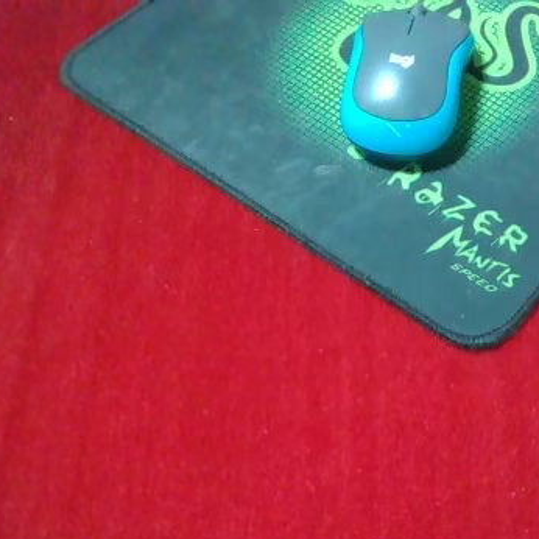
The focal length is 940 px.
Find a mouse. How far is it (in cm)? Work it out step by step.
Pixel: (404, 86)
Endpoints: (346, 69), (460, 94)
Apparent size = sqrt((460 - 346)^2 + (94 - 69)^2) = 117 px
Real size: about 5.4 cm
Depth = focal length * real size / apparent size = 940 * 5.4 / 117 = 43.4 cm
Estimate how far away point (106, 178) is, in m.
0.448
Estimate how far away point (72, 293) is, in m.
0.415
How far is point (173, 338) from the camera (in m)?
0.403
